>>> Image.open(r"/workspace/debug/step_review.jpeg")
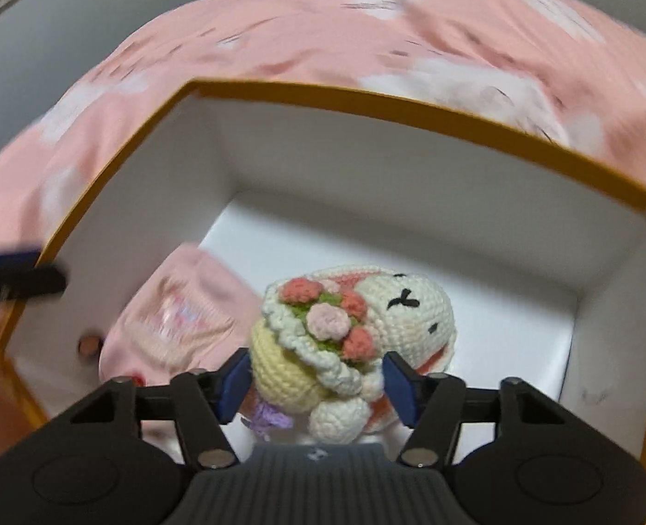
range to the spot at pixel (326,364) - 11.7 cm
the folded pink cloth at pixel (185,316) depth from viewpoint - 20.0 cm
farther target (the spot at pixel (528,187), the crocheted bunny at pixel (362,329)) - The spot at pixel (528,187)
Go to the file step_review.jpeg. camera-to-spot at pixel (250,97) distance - 18.6 cm
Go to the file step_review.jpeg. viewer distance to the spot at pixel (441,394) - 8.2 cm
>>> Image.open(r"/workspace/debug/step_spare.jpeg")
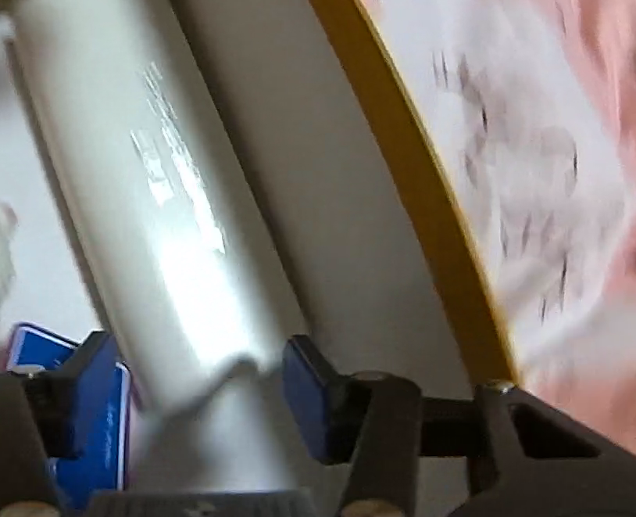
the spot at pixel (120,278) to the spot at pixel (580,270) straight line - 22.2 cm
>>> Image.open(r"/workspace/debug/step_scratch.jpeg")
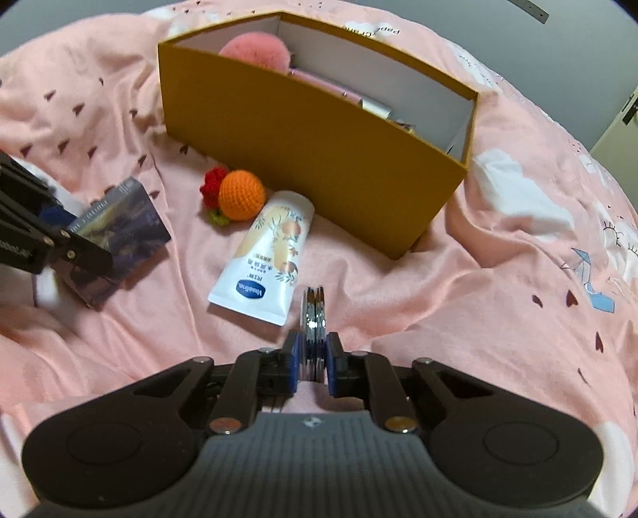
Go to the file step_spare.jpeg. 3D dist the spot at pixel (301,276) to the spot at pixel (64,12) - 13.7 cm
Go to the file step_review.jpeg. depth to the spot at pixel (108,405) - 7.2 cm
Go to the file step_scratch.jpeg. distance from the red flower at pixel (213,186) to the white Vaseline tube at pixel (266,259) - 8.0 cm
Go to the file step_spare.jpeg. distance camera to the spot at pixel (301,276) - 22.3 cm
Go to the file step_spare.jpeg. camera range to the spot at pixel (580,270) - 28.1 cm
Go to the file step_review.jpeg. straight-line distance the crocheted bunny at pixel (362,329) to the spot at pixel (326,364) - 2.0 cm
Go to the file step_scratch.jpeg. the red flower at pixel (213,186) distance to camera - 22.8 cm
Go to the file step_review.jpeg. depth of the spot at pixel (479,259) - 22.1 cm
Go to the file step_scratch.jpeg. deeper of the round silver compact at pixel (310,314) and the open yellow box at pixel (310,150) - The open yellow box
